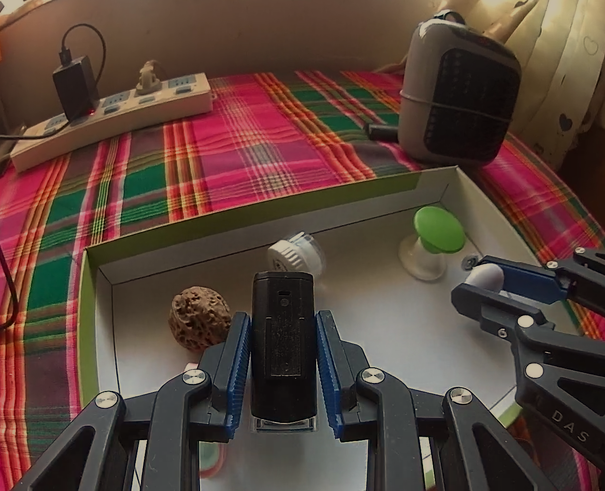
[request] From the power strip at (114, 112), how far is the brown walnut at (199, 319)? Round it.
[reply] about 26 cm
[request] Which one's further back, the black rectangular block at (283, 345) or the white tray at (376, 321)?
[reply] the white tray
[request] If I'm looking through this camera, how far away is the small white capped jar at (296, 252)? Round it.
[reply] about 14 cm
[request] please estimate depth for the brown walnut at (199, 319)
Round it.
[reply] about 11 cm
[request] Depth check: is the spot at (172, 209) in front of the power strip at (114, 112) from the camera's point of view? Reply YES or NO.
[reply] YES
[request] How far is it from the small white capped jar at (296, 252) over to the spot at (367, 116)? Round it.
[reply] about 24 cm
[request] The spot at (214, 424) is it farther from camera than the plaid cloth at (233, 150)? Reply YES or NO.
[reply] NO
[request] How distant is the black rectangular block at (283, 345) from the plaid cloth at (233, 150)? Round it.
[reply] about 19 cm
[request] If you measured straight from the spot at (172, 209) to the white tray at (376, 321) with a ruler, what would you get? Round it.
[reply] about 15 cm
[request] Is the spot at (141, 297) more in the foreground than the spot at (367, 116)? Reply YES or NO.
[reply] YES
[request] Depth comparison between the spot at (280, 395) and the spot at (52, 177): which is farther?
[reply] the spot at (52, 177)
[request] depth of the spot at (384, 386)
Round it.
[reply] about 7 cm
